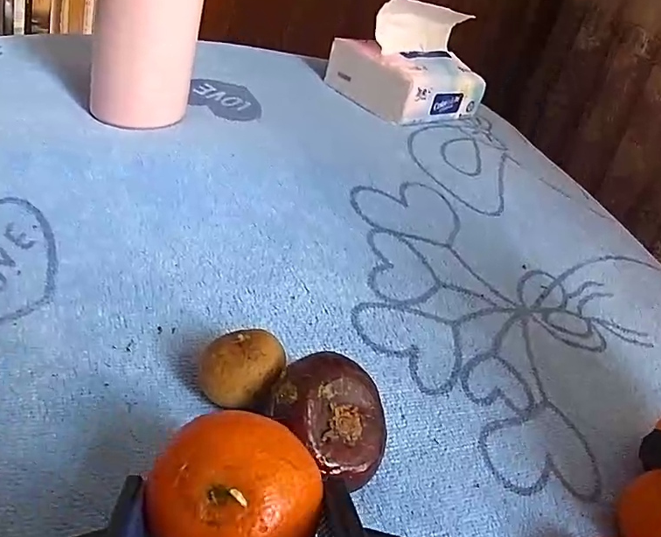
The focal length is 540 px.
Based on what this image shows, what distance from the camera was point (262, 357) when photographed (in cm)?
16.0

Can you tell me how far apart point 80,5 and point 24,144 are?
0.82 m

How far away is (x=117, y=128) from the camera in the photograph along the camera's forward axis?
30.2 cm

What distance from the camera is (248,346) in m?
0.16

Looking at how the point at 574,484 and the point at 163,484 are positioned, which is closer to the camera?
the point at 163,484

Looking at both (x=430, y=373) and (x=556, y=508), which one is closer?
(x=556, y=508)

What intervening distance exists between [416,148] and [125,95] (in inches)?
8.21

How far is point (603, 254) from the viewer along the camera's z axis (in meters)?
0.37

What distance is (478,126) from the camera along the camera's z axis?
501 millimetres

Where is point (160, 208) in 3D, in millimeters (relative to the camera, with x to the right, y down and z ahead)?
(-77, -29, 239)

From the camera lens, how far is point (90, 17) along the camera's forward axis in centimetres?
89.9

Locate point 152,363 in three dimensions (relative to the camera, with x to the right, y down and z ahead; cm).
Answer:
(-5.9, 3.1, 17.1)

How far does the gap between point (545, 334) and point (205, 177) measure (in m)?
0.19

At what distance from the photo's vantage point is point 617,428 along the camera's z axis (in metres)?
0.22

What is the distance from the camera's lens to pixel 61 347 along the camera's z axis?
16.3 cm

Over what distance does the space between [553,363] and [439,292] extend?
6.6 centimetres

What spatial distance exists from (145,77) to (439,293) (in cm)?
20.5

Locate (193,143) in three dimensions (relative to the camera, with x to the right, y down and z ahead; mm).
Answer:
(-76, -74, 299)

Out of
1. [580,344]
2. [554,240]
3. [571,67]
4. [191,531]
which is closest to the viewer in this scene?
[191,531]

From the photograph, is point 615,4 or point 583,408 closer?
point 583,408

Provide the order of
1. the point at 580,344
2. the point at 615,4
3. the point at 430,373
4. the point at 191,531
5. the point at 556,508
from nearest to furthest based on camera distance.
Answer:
the point at 191,531, the point at 556,508, the point at 430,373, the point at 580,344, the point at 615,4

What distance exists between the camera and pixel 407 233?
290mm

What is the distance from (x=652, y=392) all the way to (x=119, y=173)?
0.31 meters
